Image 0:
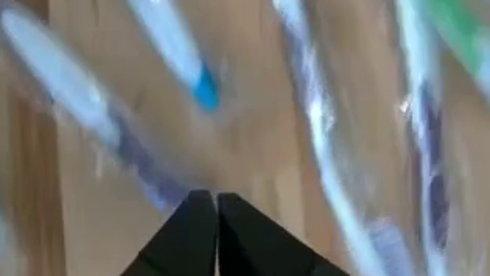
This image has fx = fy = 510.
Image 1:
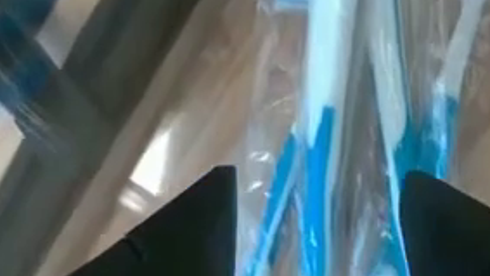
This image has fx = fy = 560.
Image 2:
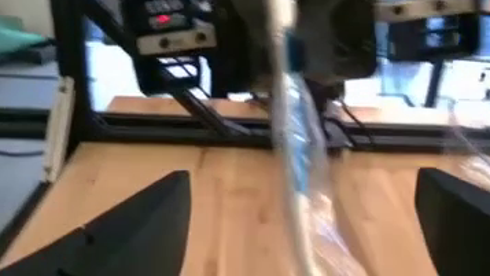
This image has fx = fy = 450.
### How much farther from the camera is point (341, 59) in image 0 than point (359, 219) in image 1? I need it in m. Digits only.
0.036

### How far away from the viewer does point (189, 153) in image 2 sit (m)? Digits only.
0.683

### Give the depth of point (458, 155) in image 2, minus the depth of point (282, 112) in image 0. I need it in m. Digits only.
0.477

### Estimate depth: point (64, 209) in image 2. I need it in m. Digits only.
0.556

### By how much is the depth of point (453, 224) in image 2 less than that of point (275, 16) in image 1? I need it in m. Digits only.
0.074

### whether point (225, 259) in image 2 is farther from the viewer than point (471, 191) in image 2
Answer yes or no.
Yes

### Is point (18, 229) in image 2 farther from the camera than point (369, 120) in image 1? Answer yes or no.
Yes

